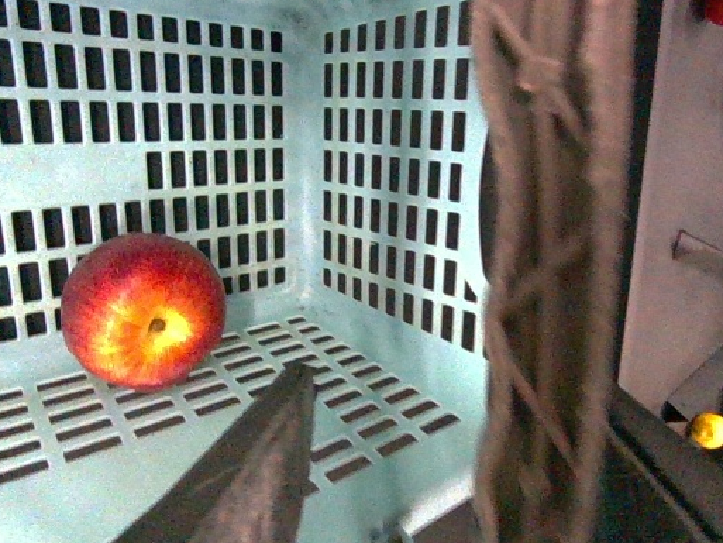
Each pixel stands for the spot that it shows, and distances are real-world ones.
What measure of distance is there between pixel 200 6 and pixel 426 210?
17.0cm

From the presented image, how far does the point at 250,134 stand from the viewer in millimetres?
350

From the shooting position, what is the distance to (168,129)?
320mm

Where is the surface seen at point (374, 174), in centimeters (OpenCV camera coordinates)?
(0.8, -5.9, 34.2)

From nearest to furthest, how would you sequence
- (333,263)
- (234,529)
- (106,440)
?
(234,529) → (106,440) → (333,263)

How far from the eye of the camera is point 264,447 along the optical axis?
7.7 centimetres

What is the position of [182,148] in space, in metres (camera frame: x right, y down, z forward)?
(-0.103, -0.071, 0.326)

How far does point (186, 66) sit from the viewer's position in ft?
1.039

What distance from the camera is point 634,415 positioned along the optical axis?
0.079m

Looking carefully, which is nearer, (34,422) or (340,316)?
(34,422)

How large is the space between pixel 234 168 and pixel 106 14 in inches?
4.13

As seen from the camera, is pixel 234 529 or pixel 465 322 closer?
pixel 234 529

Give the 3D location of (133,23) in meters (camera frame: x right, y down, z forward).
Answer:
(-0.119, -0.130, 0.295)

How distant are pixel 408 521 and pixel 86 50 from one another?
273 mm

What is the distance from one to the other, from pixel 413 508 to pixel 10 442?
0.181 m

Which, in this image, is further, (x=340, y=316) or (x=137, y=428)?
(x=340, y=316)

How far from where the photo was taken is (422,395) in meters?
0.324

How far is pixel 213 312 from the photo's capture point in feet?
0.995

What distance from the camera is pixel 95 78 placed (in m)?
0.291

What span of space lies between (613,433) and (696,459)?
1.2 centimetres

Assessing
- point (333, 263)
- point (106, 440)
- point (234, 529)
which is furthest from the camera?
point (333, 263)

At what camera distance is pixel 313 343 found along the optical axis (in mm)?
367

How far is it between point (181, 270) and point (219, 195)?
0.072m
